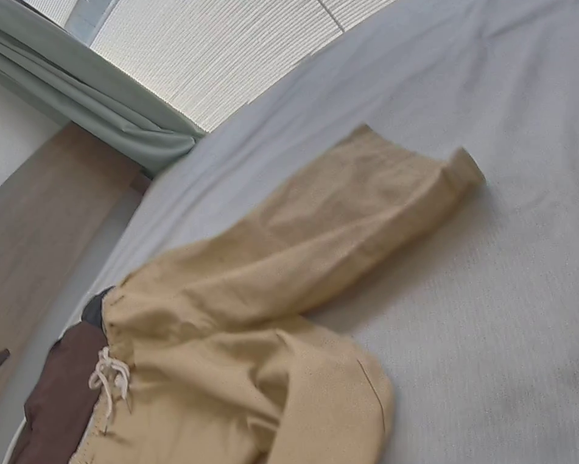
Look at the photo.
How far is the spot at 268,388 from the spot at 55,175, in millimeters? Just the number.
1269
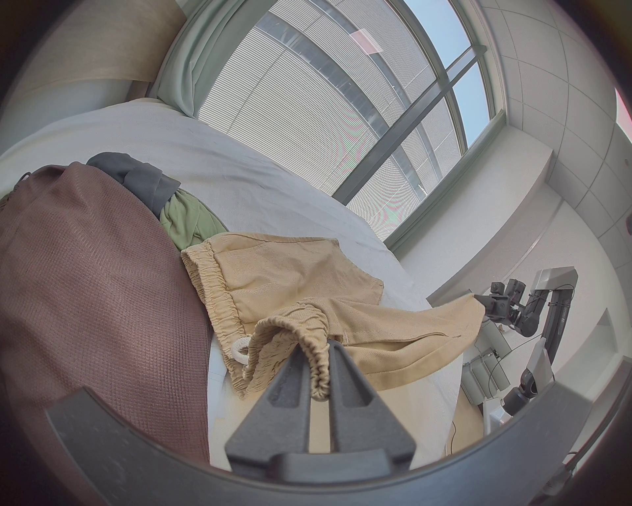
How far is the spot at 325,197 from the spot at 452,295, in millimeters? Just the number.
2293
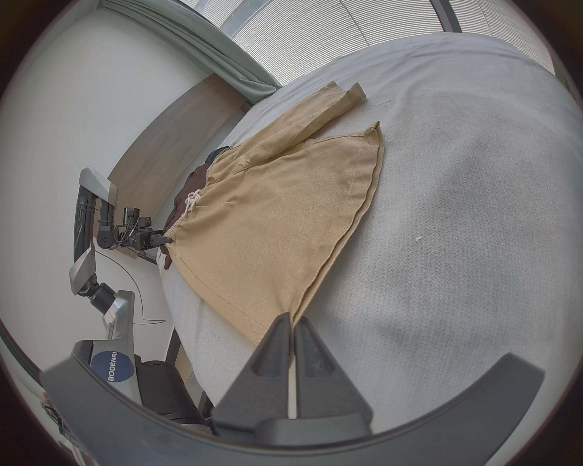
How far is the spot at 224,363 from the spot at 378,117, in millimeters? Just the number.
353
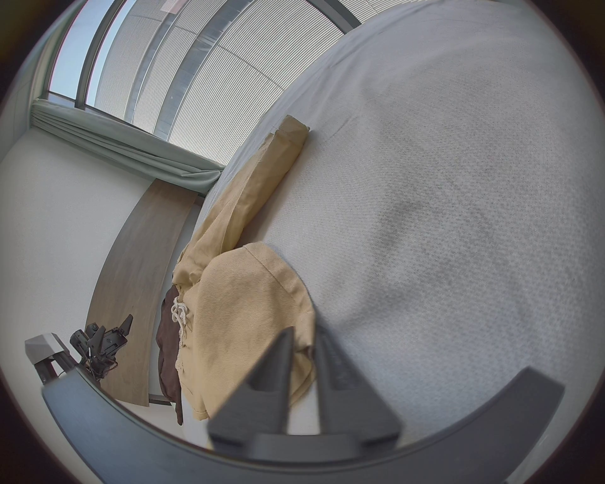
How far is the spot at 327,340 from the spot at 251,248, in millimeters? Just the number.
83
